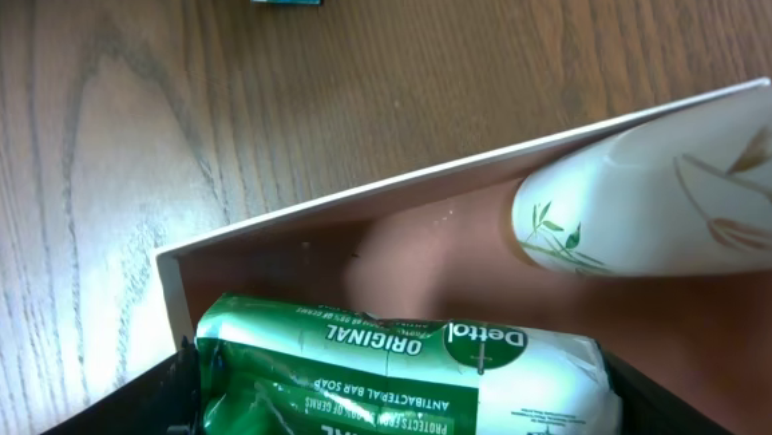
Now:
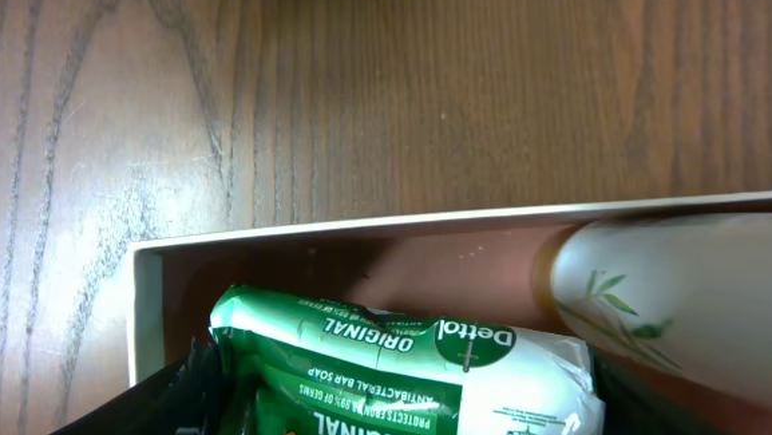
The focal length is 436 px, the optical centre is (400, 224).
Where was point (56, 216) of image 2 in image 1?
[83, 258]
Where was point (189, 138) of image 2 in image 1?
[182, 169]
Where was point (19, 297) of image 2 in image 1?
[67, 333]
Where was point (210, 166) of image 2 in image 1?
[205, 189]
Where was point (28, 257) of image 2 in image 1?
[67, 298]
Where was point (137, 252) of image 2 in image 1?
[158, 257]
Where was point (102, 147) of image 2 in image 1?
[110, 192]
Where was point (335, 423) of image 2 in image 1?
moved
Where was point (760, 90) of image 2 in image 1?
[672, 23]
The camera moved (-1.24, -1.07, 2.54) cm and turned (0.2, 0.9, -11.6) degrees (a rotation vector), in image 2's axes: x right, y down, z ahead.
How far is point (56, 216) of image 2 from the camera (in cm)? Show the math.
In image 1: (83, 258)
Lens distortion: small
With the camera's turn undone = (83, 258) rotated by (-0.2, -0.9, 11.6) degrees = (72, 194)
Shift in y = 194 - 216 = -22 px
Pixels from centre = 194 - 224 = -30 px
Depth = (focal length * move down - pixels from centre * move ahead) / shift = (436 * (-1.07) - (-30) * 2.54) / (-22) = (-466.52 - (-76.2)) / (-22) = -390.32 / (-22) = 17.7 cm
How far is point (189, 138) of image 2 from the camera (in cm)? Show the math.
In image 1: (182, 169)
Lens distortion: small
With the camera's turn undone = (182, 169) rotated by (-0.2, -0.9, 11.6) degrees = (189, 126)
Shift in y = 126 - 138 = -12 px
Pixels from centre = 126 - 224 = -98 px
Depth = (focal length * move down - pixels from centre * move ahead) / shift = (436 * (-1.07) - (-98) * 2.54) / (-12) = (-466.52 - (-248.92)) / (-12) = -217.6 / (-12) = 18.1 cm
